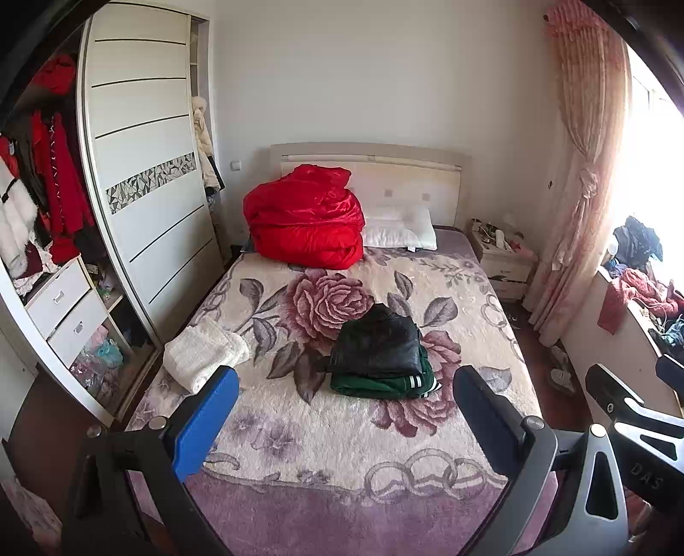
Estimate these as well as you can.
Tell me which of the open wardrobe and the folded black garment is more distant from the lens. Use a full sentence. Given the open wardrobe and the folded black garment, the farther one from the lens is the open wardrobe.
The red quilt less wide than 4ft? Yes
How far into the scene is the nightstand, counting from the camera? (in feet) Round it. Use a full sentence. From the viewpoint of this photo, the nightstand is 6ft away.
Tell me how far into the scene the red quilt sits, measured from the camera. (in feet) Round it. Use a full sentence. The estimated depth of the red quilt from the camera is 4ft.
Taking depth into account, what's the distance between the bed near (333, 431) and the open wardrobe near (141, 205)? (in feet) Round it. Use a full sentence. The estimated distance from the open wardrobe to the bed is 5ft.
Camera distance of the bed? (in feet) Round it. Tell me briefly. The range from the camera to the bed is 2ft.
